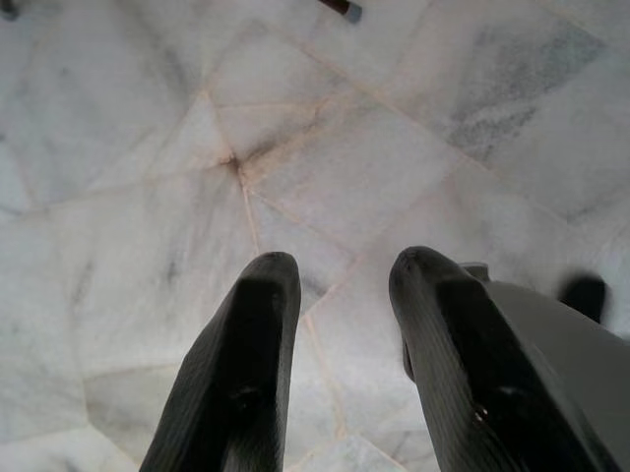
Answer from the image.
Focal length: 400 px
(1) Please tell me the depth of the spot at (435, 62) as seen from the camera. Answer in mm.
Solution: The spot at (435, 62) sits about 628 millimeters away.
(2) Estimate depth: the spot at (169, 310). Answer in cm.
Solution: That's 68.7 centimeters.
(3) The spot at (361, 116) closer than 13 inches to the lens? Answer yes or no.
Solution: no
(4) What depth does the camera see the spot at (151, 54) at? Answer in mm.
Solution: Around 701 millimeters.
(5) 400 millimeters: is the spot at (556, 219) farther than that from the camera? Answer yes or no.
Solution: yes
